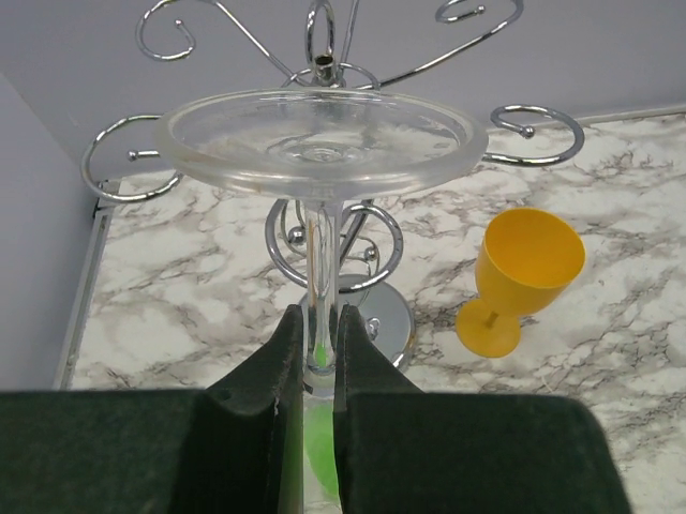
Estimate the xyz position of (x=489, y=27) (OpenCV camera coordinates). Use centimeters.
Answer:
(18.8, -30.9, 54.6)

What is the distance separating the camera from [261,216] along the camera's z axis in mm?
602

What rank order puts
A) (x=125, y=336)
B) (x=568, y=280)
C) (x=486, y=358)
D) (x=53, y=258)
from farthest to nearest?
(x=53, y=258), (x=125, y=336), (x=486, y=358), (x=568, y=280)

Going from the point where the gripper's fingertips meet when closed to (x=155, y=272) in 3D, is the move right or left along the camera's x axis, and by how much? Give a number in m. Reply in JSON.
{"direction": "left", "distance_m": 0.247}

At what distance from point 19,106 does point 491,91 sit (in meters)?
0.652

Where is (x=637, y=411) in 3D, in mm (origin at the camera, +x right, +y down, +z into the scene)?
(303, 156, 433)

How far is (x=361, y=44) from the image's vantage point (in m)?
0.546

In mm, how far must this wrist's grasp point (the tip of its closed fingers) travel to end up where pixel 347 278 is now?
364

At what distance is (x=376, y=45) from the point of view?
1.802 ft

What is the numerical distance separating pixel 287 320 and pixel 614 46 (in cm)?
69.6

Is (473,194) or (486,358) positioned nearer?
(486,358)

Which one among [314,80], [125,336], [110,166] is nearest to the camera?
[314,80]

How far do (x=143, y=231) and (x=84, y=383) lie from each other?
8.63 inches

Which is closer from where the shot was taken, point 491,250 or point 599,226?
point 491,250

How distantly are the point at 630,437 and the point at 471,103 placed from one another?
490mm

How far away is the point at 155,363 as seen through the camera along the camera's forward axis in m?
0.487

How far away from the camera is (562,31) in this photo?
0.564 meters

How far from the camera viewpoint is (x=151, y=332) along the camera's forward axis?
50.9 centimetres

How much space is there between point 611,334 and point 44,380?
0.676 m

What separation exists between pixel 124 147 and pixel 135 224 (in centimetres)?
12.7

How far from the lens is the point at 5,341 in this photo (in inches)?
18.07

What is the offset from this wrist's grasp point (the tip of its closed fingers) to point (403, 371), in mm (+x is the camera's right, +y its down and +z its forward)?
(70, 102, 315)

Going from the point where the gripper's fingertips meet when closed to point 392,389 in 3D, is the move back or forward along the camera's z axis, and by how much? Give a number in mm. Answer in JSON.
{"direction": "back", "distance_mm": 71}

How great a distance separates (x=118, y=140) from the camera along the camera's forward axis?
2.039 ft

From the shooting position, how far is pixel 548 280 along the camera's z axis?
1.271ft

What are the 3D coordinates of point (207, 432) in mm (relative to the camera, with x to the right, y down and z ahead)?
(-13, 16, 39)
